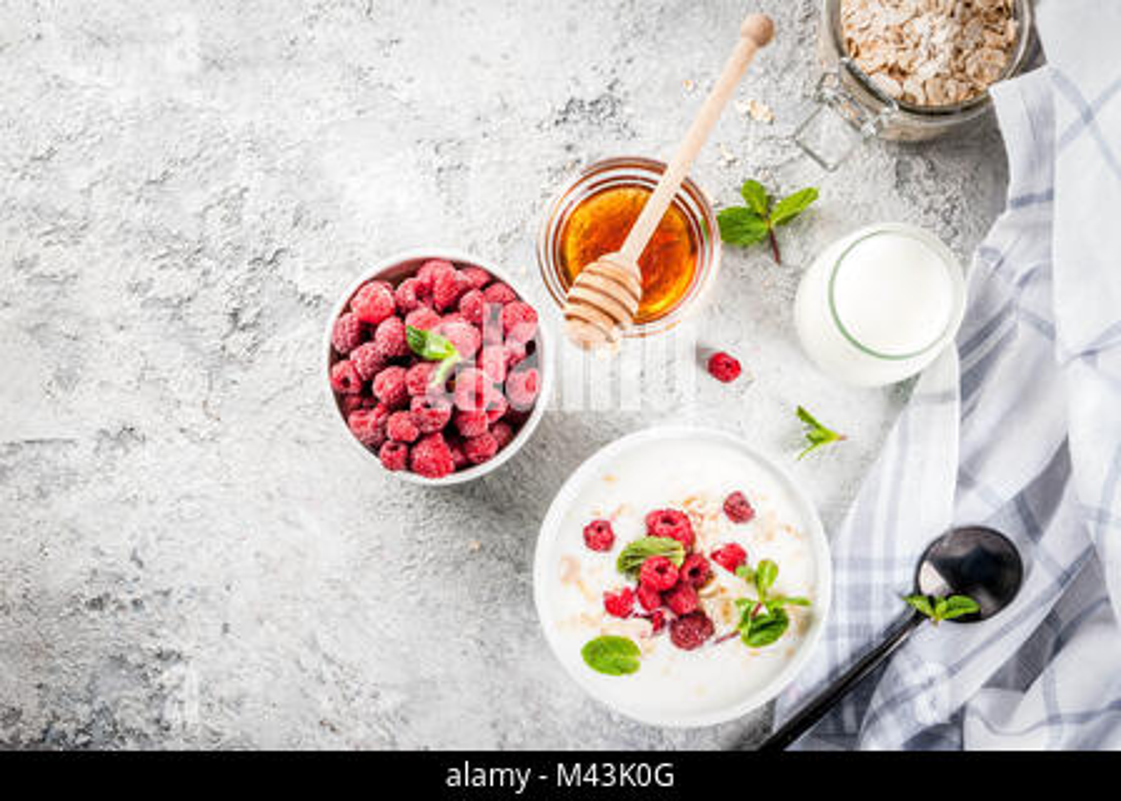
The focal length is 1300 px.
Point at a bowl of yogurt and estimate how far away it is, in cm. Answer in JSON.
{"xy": [701, 499], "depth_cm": 57.5}
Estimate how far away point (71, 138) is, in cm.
60.8
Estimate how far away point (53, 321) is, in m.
0.609
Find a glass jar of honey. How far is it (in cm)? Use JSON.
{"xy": [609, 226], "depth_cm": 58.6}
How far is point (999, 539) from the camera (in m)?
0.582
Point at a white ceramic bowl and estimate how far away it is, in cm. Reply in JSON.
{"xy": [554, 554], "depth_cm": 57.0}
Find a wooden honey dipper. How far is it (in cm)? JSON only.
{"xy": [621, 269], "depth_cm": 52.3}
